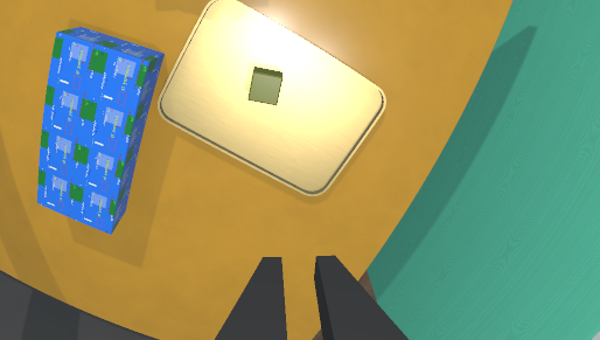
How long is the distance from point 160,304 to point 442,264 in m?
0.590

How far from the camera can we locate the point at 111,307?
20.11 inches

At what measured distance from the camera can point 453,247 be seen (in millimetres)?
738

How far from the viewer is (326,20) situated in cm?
34.5

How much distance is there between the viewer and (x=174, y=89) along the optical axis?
36.0cm

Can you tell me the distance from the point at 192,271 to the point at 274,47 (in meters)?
0.326

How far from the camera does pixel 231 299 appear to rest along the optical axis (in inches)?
20.02

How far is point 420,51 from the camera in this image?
36.7 centimetres

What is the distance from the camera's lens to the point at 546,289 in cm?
47.1

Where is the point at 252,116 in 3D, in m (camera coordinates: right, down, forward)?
(-0.051, -0.058, 0.381)

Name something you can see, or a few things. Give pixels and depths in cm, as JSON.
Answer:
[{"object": "box", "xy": [93, 124], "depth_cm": 31.7}, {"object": "cube", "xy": [265, 85], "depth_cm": 33.8}, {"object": "tray", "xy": [262, 133], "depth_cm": 39.1}]

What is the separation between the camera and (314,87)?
37.3 centimetres

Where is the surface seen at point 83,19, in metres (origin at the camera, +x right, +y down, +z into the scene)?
(-0.235, -0.163, 0.315)
